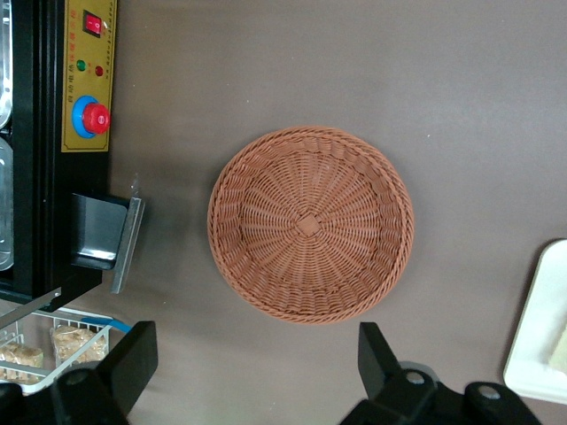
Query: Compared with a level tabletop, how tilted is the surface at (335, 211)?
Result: about 0°
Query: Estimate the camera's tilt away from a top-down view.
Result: about 15°
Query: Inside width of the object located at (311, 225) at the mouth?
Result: about 27 cm
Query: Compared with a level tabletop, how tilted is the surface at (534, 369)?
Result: about 1°
